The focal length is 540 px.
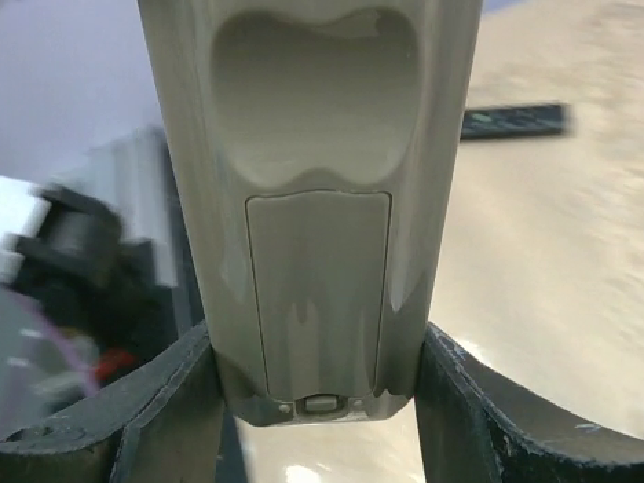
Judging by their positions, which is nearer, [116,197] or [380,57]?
[380,57]

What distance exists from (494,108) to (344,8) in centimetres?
50.6

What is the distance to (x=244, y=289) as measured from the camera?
10.3cm

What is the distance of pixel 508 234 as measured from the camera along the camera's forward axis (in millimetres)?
461

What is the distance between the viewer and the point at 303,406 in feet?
0.405

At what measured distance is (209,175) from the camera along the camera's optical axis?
0.089m

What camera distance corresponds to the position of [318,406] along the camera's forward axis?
124 millimetres

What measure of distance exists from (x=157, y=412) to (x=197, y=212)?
0.034 meters

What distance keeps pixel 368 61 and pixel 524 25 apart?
0.641 metres

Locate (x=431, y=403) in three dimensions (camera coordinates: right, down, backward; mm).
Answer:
(25, 36, -120)

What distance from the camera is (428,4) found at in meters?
0.076

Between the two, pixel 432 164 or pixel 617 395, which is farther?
pixel 617 395

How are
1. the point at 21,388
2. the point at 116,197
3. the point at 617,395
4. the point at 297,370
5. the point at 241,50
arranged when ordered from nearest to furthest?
the point at 241,50 < the point at 297,370 < the point at 617,395 < the point at 21,388 < the point at 116,197

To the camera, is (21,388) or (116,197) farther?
(116,197)

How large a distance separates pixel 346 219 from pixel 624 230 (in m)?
0.415

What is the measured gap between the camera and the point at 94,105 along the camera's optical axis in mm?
654

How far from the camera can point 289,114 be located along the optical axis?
83 mm

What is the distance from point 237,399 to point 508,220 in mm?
395

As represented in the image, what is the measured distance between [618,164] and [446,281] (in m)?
0.189

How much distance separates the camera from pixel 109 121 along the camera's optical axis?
0.674m

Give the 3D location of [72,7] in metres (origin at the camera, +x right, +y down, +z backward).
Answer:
(-0.259, -0.242, -0.570)

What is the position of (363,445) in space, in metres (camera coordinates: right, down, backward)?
(0.030, 0.147, -0.382)

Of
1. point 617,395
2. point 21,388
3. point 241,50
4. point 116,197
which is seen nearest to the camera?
point 241,50
